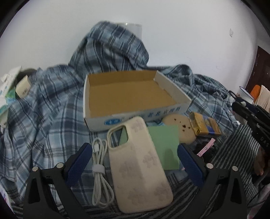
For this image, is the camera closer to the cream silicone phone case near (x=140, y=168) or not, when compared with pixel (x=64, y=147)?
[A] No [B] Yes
B
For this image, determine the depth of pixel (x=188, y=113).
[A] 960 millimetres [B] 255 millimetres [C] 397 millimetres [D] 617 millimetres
B
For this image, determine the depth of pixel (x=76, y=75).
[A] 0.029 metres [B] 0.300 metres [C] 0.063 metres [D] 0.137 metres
B
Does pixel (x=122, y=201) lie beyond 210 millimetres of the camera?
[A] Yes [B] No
B
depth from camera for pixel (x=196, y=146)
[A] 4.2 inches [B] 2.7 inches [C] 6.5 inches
C
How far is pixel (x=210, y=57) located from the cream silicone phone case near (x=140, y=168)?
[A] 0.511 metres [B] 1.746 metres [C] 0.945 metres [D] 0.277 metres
C
